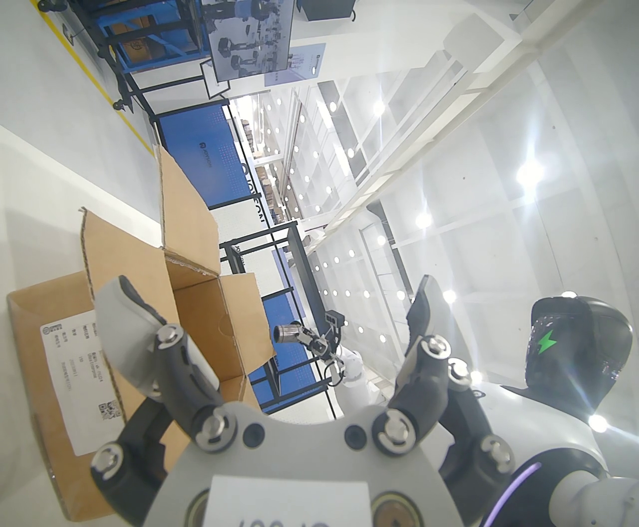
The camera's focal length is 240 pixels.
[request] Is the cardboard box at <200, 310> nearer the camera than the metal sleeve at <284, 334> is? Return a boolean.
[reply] True
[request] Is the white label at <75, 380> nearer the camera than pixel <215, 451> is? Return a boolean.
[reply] False
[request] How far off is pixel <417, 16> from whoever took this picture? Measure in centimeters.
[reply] Roughly 285.0 cm
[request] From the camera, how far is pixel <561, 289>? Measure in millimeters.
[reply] Roughly 3846 mm
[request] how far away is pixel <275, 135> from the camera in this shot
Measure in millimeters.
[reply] Roughly 5913 mm
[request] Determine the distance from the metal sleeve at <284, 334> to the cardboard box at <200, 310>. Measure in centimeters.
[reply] Roughly 24.3 cm
